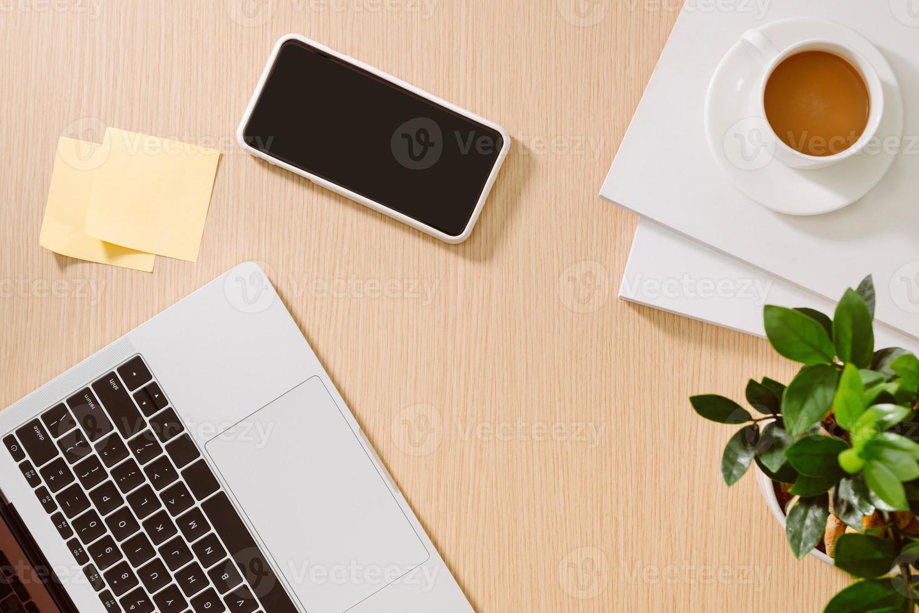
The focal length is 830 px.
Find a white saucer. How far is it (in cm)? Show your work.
Position in the image: (758, 138)
Edges: (710, 84), (883, 174)
Size in pixels = sqrt((883 - 710)**2 + (174 - 84)**2) = 195 px
True size ~ 11.7 cm
Distance from the camera = focal length * true size / size in pixels = 830 * 11.7 / 195 = 49.8 cm
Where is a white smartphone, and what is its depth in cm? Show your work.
Position in the image: (372, 139)
Edges: (258, 86), (488, 190)
Size in pixels = sqrt((488 - 258)**2 + (190 - 86)**2) = 252 px
True size ~ 16.3 cm
Distance from the camera = focal length * true size / size in pixels = 830 * 16.3 / 252 = 53.7 cm
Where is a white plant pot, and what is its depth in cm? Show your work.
Position in the image: (778, 509)
Edges: (754, 467), (831, 565)
Size in pixels = sqrt((831 - 754)**2 + (565 - 467)**2) = 125 px
True size ~ 7.2 cm
Distance from the camera = focal length * true size / size in pixels = 830 * 7.2 / 125 = 47.8 cm
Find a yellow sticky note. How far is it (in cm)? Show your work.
Position in the image: (152, 194)
Edges: (98, 172), (207, 215)
Size in pixels = sqrt((207 - 98)**2 + (215 - 172)**2) = 117 px
True size ~ 7.7 cm
Distance from the camera = focal length * true size / size in pixels = 830 * 7.7 / 117 = 54.6 cm
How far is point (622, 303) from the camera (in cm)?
53.7
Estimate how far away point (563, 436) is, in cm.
53.5
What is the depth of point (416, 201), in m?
0.532
